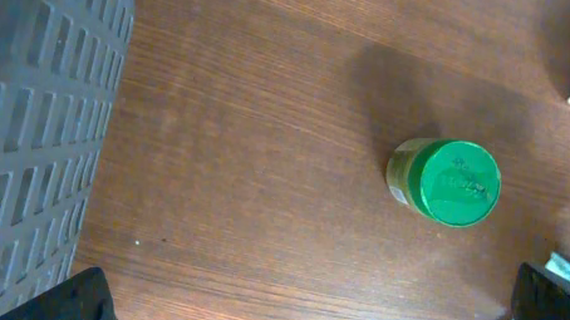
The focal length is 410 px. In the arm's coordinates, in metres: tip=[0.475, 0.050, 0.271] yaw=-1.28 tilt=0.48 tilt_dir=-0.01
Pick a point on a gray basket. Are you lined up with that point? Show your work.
Gray basket: pixel (21, 6)
Where the gripper would land: (267, 181)
Gap right in the image ~ -0.101 m
Gap up in the image ~ 0.085 m
Image right, in the arm's axes = (cos(yaw), sin(yaw)) = (cos(-1.28), sin(-1.28)) = (0.287, -0.958)
Image up, in the arm's axes = (-sin(yaw), cos(yaw)) = (0.958, 0.287)
Move = gap right * image right + gap up * image up = -0.101 * (0.287, -0.958) + 0.085 * (0.958, 0.287) = (0.052, 0.121) m
Target = tip + move = (0.475, 0.050) + (0.052, 0.121) = (0.527, 0.171) m
Length of the move = sqrt(0.052**2 + 0.121**2) = 0.132 m
Lined up (within 0.02 m)? 0.132 >= 0.02, so no
